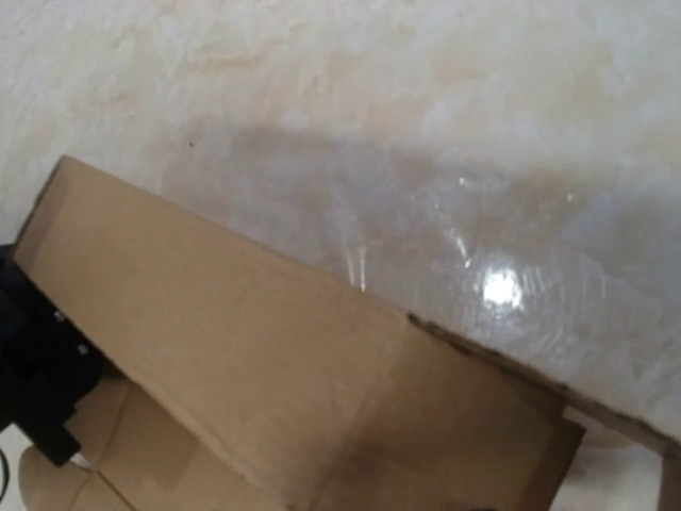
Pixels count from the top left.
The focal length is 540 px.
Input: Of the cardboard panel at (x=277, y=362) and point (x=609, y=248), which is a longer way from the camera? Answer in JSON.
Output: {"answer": "point (x=609, y=248)"}
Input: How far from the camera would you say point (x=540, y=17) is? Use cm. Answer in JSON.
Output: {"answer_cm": 22.6}
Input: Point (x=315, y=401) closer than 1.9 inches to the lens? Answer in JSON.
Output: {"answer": false}
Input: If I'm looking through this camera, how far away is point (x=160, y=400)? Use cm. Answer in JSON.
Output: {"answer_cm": 12.7}
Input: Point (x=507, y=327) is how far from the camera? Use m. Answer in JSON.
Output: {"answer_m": 0.201}
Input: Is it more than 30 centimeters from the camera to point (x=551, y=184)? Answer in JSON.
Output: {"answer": false}
